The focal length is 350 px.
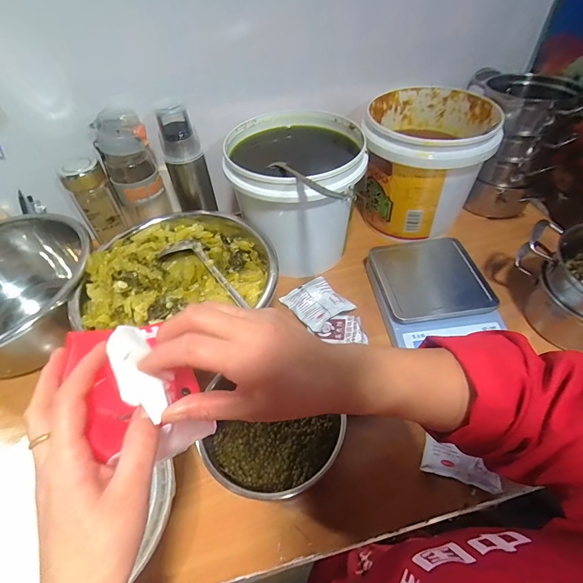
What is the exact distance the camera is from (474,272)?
1.737 ft

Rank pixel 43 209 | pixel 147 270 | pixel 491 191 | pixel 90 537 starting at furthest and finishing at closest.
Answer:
pixel 491 191, pixel 43 209, pixel 147 270, pixel 90 537

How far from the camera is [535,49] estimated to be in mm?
682

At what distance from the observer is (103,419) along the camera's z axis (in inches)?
8.79

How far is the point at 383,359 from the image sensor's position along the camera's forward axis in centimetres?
25.8

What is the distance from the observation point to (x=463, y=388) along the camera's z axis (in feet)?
0.848

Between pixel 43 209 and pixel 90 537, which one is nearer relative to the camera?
pixel 90 537

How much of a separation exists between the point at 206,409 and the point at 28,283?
508 mm

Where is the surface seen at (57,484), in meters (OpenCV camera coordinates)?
(-0.125, 0.103, 0.185)

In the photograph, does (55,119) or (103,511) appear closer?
(103,511)

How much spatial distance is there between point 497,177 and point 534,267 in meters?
0.231

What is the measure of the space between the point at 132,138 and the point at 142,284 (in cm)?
25.1

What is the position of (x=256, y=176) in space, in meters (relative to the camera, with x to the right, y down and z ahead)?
(-0.047, -0.154, 0.467)

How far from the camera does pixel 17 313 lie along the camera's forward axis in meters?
0.568

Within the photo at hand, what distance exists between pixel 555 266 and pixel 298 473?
1.365 ft

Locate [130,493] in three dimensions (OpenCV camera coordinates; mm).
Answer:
(-90, 113, 194)

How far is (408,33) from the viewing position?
0.630 m

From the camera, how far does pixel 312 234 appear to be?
20.91 inches

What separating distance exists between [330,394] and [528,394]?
14.5 cm

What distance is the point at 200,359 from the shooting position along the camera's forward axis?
0.198 m

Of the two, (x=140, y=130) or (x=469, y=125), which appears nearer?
(x=140, y=130)

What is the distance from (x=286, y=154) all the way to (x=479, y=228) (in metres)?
0.418

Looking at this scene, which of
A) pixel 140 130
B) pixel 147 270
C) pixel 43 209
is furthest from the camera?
pixel 43 209
